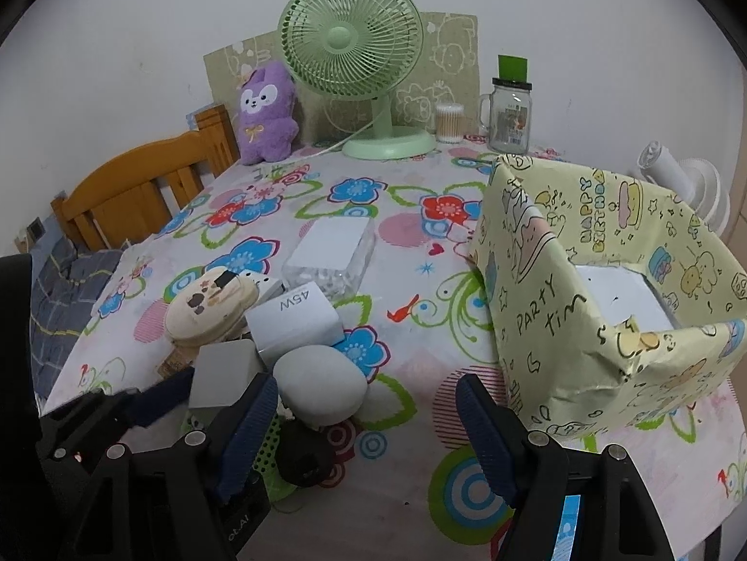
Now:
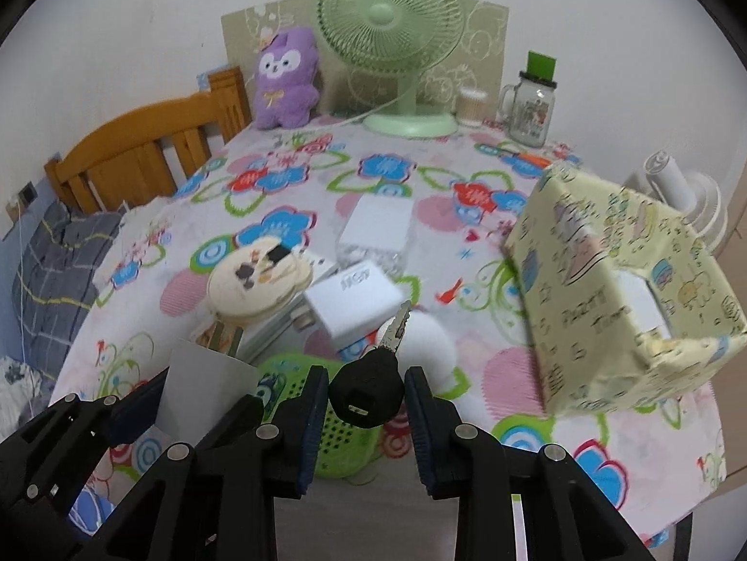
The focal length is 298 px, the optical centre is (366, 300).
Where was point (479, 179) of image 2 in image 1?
[452, 192]
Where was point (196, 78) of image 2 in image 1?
[186, 118]
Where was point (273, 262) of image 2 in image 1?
[220, 287]
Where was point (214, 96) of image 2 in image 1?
[202, 135]
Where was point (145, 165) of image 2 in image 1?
[144, 203]
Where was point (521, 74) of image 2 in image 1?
[494, 80]
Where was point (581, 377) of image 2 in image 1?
[538, 394]
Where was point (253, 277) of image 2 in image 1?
[203, 302]
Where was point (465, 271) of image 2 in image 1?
[424, 286]
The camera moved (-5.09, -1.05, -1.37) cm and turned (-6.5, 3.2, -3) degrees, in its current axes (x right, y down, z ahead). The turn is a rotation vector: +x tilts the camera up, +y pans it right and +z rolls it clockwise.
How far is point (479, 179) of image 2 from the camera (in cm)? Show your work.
In image 1: (452, 192)
Lens distortion: too large to triangulate
Depth ≈ 34.4 cm
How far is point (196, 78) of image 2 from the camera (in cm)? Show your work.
In image 1: (186, 118)
Lens distortion: too large to triangulate
Depth ≈ 46.9 cm
